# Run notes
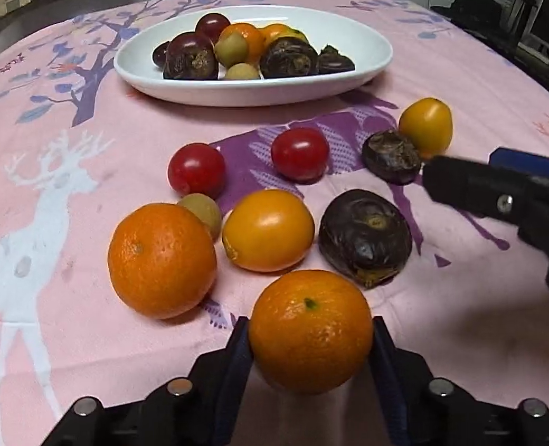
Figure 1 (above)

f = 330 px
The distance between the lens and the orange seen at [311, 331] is 9.4 cm.
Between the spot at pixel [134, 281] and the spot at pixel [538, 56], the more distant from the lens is the spot at pixel [538, 56].
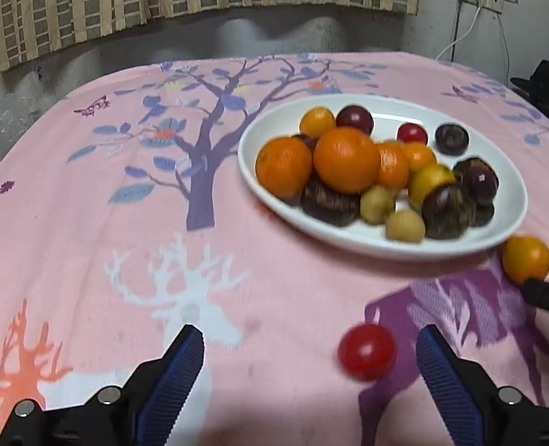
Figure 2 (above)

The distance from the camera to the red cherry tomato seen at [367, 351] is 14.0 cm.
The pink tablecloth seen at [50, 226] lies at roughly 24.6 cm from the camera.
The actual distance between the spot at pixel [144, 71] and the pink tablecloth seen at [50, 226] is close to 42.5 cm.
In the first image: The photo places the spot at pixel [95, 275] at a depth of 14.2 cm.
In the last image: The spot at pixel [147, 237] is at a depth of 23.7 cm.
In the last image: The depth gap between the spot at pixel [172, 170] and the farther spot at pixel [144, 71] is 24.4 cm.
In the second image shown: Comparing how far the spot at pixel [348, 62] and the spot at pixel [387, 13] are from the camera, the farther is the spot at pixel [387, 13].
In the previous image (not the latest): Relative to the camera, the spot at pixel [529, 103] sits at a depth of 27.2 cm.
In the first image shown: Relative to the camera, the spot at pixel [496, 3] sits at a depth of 77.9 cm.
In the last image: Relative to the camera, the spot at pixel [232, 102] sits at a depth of 41.1 cm.
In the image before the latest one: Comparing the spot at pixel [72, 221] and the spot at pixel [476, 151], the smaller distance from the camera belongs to the spot at pixel [72, 221].
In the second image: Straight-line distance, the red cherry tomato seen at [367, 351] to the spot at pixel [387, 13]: 110.0 cm.
